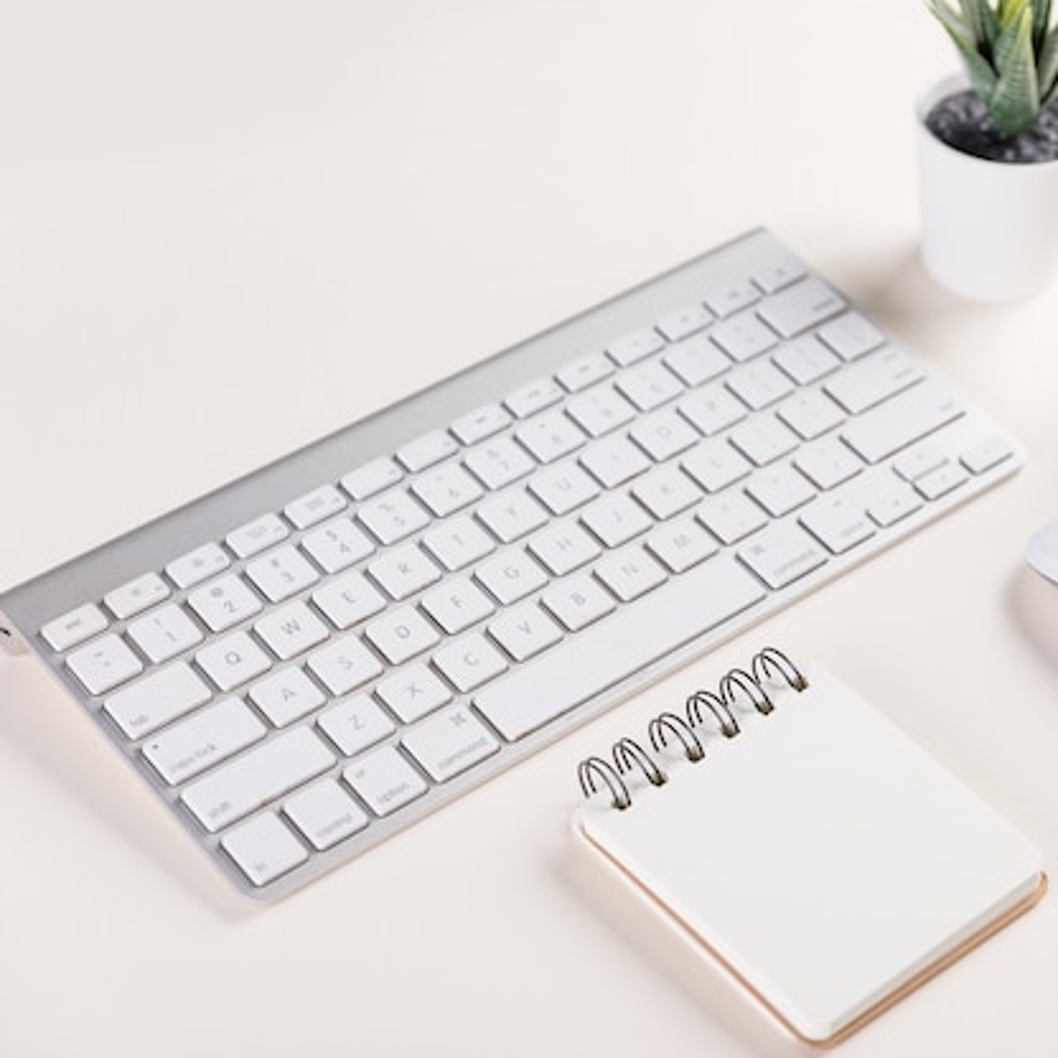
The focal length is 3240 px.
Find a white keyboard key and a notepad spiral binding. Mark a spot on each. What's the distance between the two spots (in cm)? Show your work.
White keyboard key: at (616, 647), depth ~ 85.7 cm
Notepad spiral binding: at (687, 726), depth ~ 83.0 cm
Offset across the image ~ 2.8 cm
Depth offset = 85.7 - 83.0 = 2.7 cm
Total distance = sqrt(offset across the image**2 + depth offset**2) = sqrt(2.8**2 + 2.7**2) = 3.9 cm
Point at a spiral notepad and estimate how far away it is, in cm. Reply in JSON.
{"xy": [804, 843], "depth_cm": 80.2}
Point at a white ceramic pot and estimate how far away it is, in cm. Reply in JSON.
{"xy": [995, 209], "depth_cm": 94.0}
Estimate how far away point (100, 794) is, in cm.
83.0
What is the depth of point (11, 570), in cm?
88.1
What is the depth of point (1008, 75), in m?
0.919
